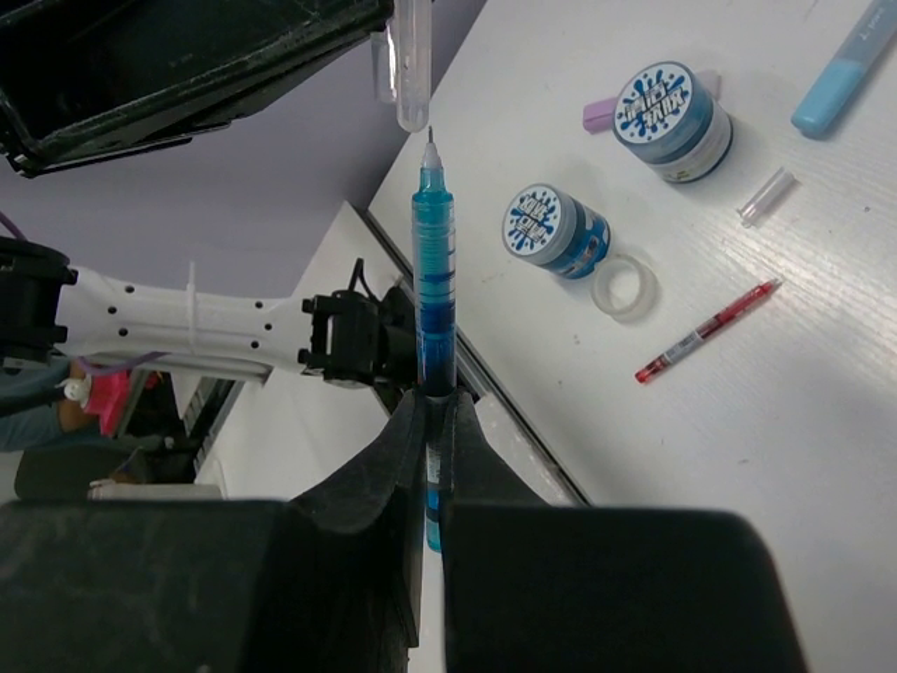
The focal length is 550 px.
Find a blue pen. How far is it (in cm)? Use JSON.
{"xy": [871, 35], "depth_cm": 34.8}
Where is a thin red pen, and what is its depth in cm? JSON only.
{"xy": [743, 304], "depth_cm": 38.1}
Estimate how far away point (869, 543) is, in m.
0.314
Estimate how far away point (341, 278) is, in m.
0.756
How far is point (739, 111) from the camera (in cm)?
41.2
